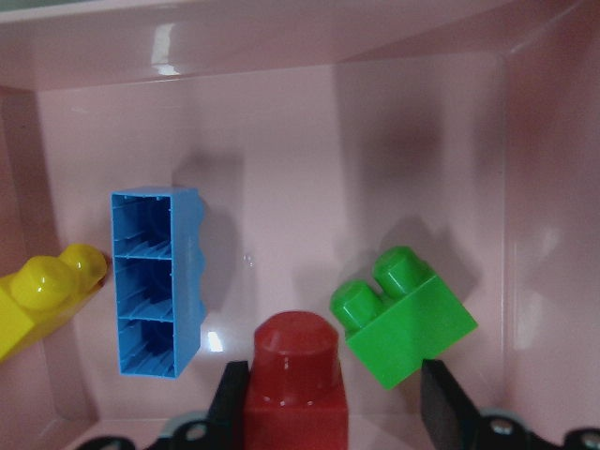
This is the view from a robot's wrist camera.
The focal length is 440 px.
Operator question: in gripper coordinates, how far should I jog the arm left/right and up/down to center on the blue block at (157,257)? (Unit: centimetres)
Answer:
8.4 to the left, 3.5 up
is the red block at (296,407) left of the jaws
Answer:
yes
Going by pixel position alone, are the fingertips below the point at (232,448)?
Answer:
no
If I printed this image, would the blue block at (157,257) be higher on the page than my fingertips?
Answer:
yes
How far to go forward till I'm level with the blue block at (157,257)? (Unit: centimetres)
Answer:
6.0
